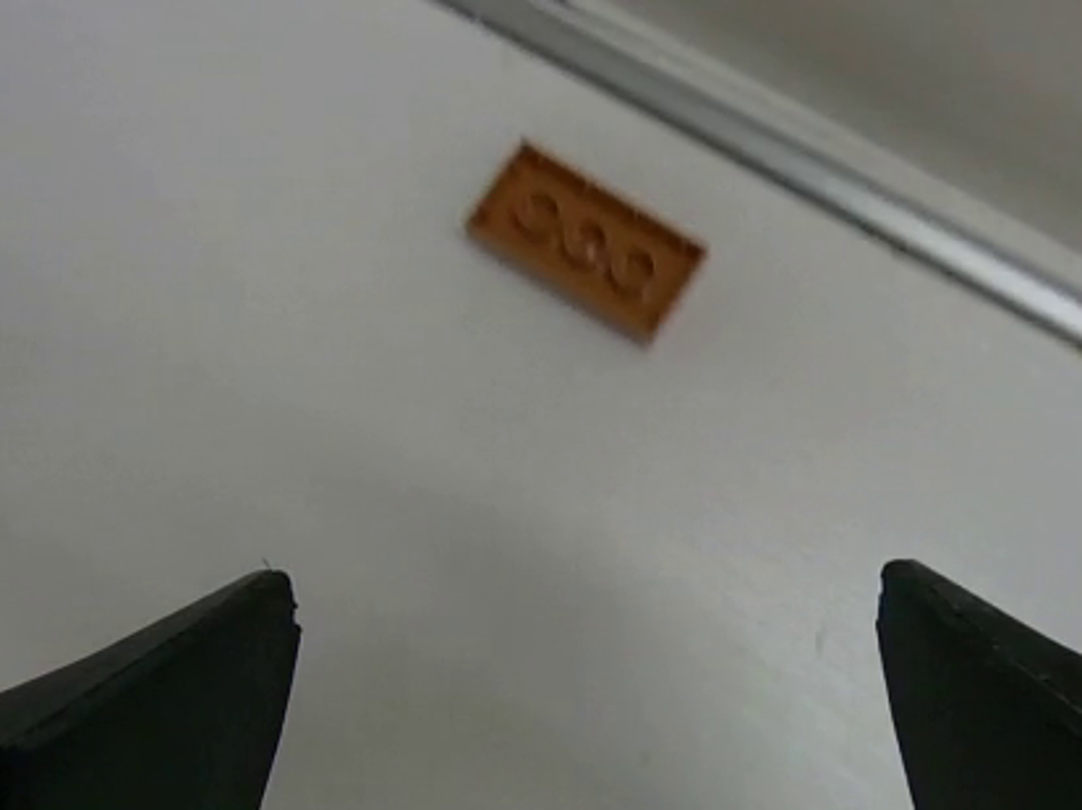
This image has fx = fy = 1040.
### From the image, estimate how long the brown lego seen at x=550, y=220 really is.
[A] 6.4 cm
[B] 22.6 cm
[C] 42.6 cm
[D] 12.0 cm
[A]

